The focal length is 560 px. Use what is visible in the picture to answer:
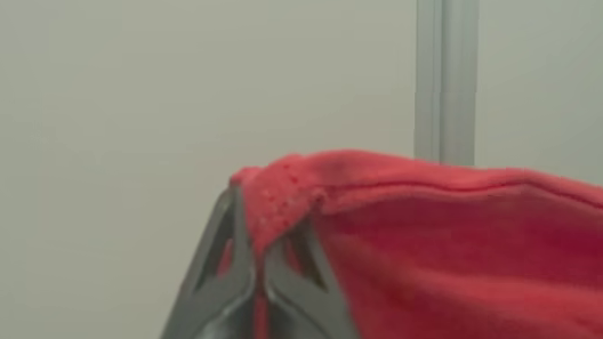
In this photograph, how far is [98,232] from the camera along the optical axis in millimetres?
413

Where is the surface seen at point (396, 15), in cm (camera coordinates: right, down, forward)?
(8.2, -13.3, 48.3)

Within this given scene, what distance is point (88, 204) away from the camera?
0.406 metres

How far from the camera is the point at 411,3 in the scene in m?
0.488

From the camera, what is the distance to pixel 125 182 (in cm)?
41.4

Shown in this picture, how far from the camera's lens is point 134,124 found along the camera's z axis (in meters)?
0.412

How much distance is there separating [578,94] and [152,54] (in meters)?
0.398

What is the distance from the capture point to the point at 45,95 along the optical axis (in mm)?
387

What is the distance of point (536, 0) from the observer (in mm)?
516

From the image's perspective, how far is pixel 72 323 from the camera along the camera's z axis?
0.416 m

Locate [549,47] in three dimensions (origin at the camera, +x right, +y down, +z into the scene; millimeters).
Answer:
(232, -114, 526)

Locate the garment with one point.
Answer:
(564, 321)
